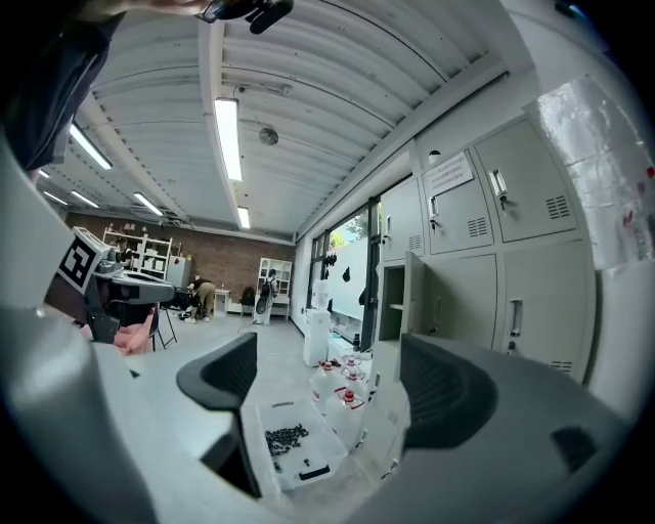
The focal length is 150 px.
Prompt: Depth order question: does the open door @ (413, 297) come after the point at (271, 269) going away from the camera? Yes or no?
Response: No.

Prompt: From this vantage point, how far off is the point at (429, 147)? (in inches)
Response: ~41.4 inches.

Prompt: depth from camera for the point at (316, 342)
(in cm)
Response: ~209.5 centimeters.

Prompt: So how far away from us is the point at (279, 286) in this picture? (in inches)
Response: ~188.4 inches.

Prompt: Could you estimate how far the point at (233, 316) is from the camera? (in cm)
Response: ~398.1 centimeters.

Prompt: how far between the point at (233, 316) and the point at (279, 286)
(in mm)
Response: ~1679 millimeters.

